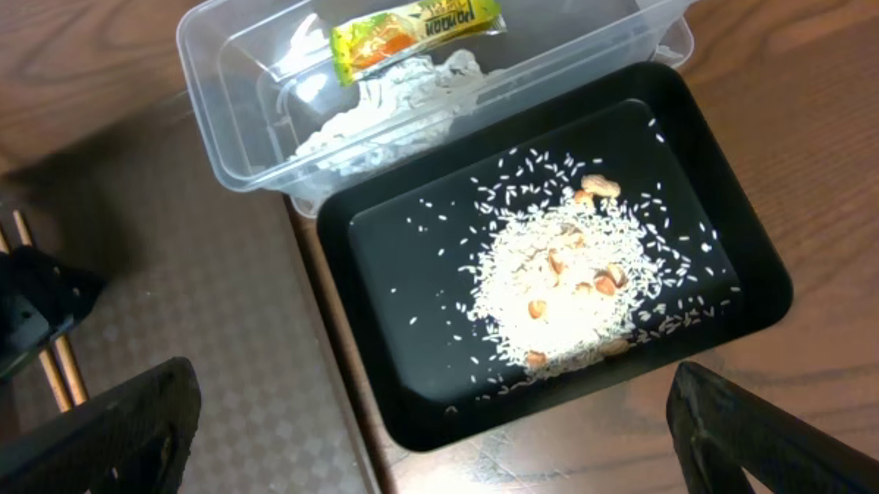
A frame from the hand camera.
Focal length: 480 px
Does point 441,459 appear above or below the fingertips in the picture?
Below.
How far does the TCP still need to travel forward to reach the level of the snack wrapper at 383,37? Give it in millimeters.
318mm.
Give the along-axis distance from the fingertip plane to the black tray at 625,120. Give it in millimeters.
286mm.
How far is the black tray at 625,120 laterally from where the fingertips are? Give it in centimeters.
Right 14.7cm.
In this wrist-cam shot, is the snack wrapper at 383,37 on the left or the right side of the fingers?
Left.
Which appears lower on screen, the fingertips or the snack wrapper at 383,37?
The fingertips.
